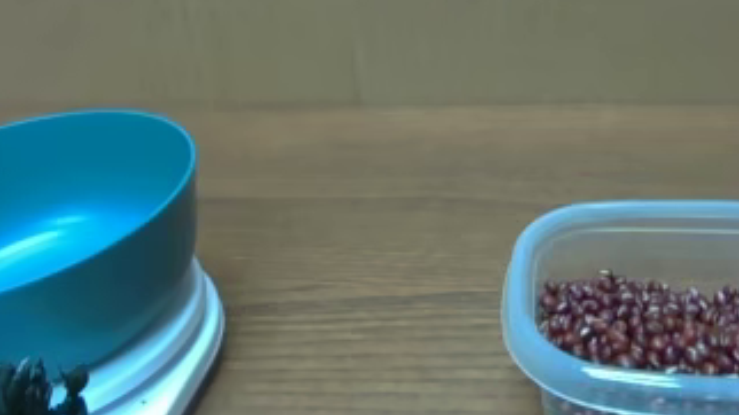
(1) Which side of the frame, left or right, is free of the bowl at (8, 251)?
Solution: Right.
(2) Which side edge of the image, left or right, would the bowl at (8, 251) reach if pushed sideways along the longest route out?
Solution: Right.
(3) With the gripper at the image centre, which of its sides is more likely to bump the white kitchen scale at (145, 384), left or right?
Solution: Left.
